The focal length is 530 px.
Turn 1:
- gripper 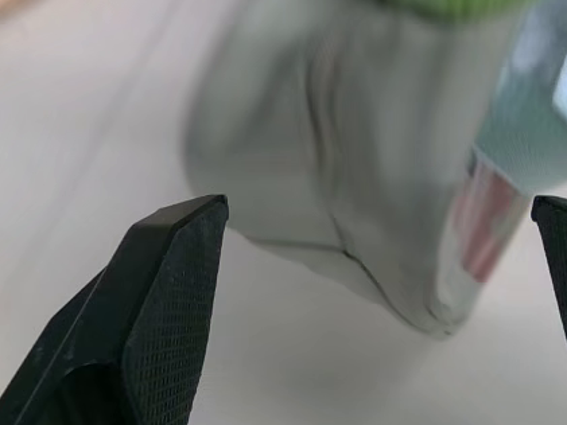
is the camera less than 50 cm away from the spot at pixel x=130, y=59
Yep
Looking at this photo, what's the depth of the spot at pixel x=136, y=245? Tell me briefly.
Around 7.7 cm.
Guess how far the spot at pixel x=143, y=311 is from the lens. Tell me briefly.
Close to 6.6 cm.
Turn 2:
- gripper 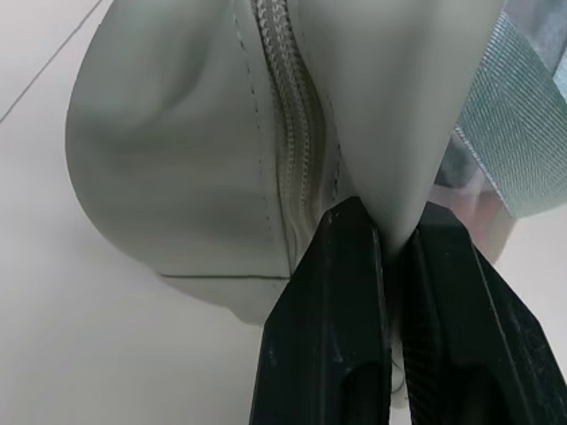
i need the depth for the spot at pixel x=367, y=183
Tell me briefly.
It's 8.0 cm away.
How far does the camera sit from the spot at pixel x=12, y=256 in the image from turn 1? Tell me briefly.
Roughly 33.9 cm.
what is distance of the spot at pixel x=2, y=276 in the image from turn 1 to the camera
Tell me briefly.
The camera is 33.8 cm from the spot at pixel x=2, y=276 in the image from turn 1.
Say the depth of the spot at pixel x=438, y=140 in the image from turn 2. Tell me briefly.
Its depth is about 7.4 cm.
